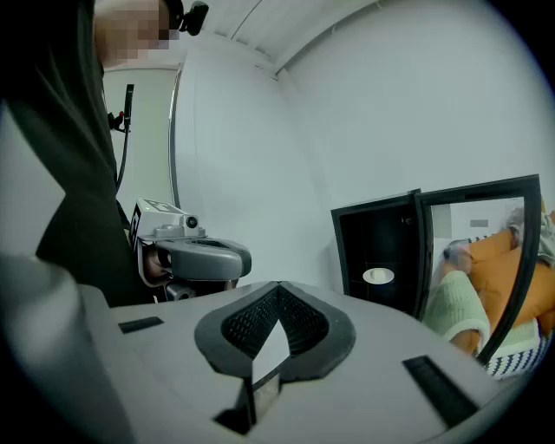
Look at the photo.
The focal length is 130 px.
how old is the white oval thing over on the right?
can't tell from the photo
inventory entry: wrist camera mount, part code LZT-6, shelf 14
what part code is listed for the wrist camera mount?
the part code listed is LZT-6.
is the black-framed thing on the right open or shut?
it's open.
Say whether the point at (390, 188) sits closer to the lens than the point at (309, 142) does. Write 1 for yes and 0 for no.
1
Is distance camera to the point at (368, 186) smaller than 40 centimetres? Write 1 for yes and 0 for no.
0
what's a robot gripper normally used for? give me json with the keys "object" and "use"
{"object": "robot gripper", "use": "grasping and moving things"}
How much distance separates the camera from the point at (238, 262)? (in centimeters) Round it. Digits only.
11
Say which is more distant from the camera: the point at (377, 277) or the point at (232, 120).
point at (232, 120)
